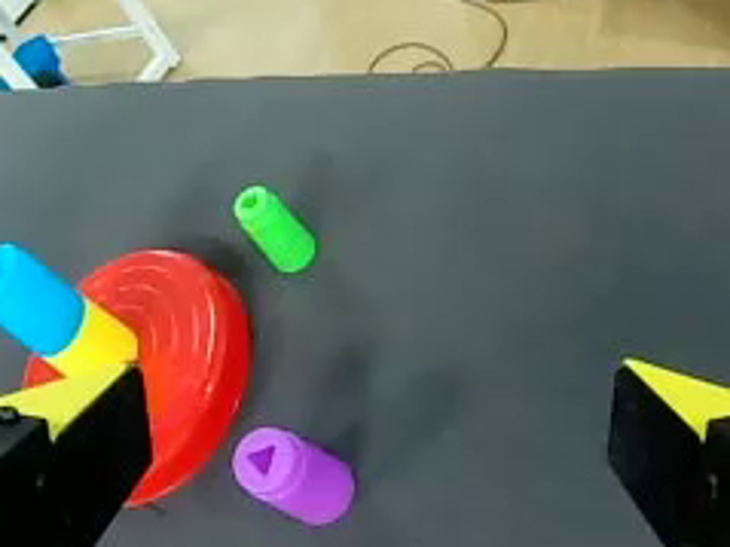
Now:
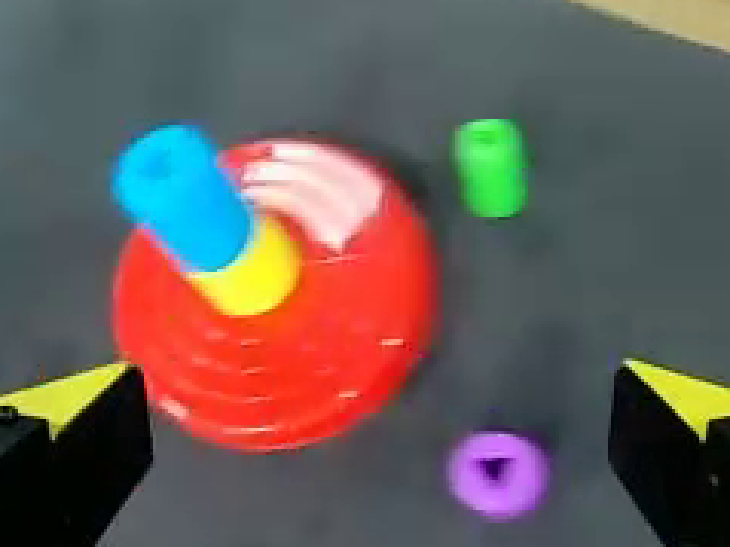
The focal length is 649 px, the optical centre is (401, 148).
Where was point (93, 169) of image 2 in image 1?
hidden
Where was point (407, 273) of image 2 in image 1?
[216, 319]
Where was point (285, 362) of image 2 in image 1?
hidden
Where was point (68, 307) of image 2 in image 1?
hidden
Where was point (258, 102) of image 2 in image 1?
[121, 226]
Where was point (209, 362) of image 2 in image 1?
hidden
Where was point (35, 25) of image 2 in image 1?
out of view
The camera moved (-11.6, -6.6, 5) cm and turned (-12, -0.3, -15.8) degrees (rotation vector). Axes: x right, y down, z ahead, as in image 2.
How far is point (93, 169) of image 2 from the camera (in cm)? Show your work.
In image 1: hidden, so can't triangulate
Depth ≈ 40.6 cm
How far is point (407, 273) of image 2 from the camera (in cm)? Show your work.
In image 1: (216, 319)
Lens distortion: too large to triangulate
Depth ≈ 30.0 cm
